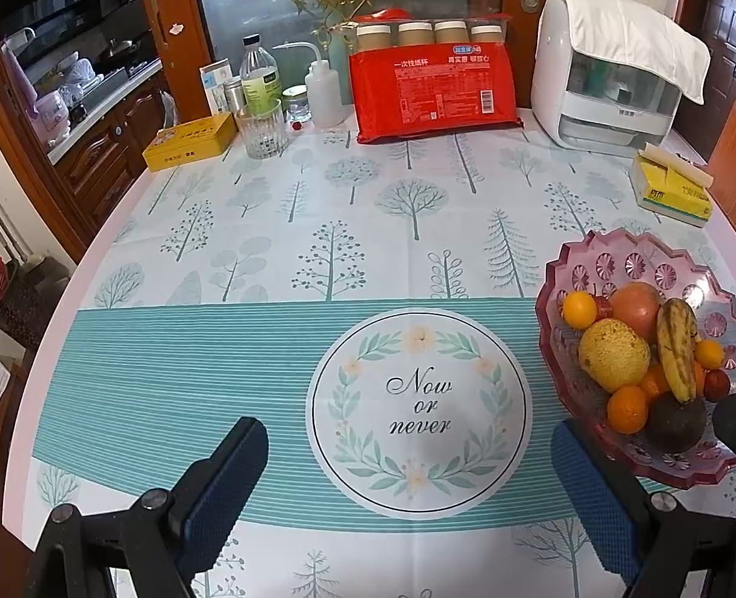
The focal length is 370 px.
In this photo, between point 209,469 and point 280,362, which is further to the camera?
point 280,362

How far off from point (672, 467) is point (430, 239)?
36.0 cm

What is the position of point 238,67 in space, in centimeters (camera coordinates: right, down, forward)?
(-29.5, -50.9, 67.2)

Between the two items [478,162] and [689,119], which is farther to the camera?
[689,119]

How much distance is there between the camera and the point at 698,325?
0.30 meters

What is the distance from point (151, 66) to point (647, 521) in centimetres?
222.9

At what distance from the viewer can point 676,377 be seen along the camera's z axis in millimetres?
207

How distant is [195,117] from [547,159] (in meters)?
0.78

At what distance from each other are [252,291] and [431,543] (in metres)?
0.32

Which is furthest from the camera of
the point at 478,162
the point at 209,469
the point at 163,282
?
the point at 478,162

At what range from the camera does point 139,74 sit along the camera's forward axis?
1377 millimetres

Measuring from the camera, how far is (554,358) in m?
0.26

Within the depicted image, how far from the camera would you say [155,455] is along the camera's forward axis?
12.26 inches

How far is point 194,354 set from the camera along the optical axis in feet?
1.24

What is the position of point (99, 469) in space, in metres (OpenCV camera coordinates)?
(-0.305, 0.179, 0.302)

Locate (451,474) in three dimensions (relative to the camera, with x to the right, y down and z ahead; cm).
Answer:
(6.8, 14.6, 28.0)

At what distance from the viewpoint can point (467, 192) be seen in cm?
49.4

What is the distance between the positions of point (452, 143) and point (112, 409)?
0.63 meters

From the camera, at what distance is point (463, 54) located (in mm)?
504

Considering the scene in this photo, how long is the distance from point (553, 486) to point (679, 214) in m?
0.48

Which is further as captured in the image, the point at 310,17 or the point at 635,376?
the point at 310,17

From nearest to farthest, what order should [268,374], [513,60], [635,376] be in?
[635,376], [268,374], [513,60]

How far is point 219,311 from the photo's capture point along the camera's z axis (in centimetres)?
41.0
